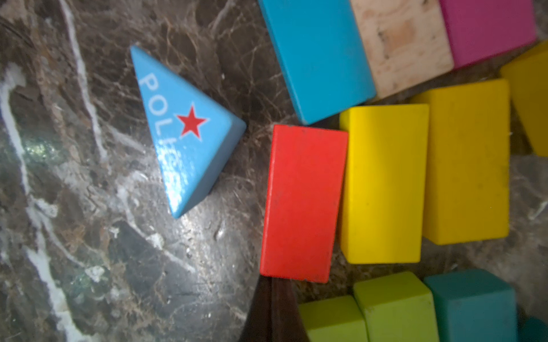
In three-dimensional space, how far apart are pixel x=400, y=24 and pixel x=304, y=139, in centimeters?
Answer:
5.2 centimeters
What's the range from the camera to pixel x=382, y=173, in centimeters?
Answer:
7.6 centimeters
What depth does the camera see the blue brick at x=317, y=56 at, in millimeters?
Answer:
72 millimeters
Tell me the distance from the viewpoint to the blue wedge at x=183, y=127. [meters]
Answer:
0.063 meters
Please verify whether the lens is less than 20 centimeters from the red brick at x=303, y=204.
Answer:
Yes
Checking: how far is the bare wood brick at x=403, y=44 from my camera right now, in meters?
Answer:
0.070 meters
